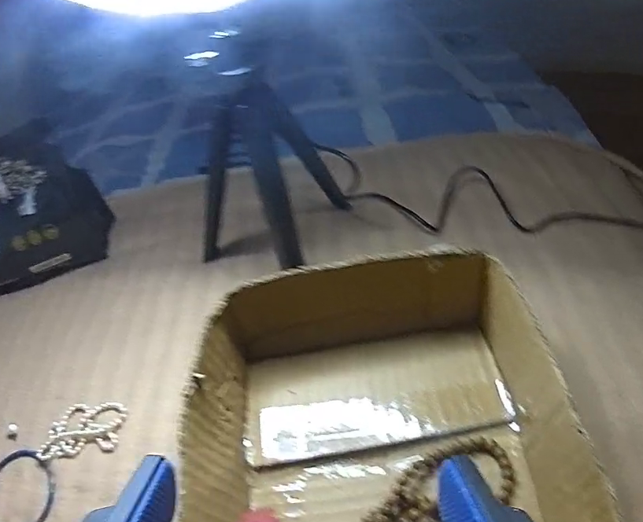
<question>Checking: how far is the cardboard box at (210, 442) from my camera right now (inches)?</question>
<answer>9.0 inches</answer>
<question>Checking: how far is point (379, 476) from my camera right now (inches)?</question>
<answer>9.3 inches</answer>
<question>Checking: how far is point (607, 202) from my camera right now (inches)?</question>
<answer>15.4 inches</answer>
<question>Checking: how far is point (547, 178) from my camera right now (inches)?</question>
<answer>16.7 inches</answer>
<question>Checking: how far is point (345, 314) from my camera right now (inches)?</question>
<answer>11.7 inches</answer>
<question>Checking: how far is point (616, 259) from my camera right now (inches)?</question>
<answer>13.2 inches</answer>
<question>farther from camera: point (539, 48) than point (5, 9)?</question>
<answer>yes</answer>
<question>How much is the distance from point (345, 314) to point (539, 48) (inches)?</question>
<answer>61.1 inches</answer>
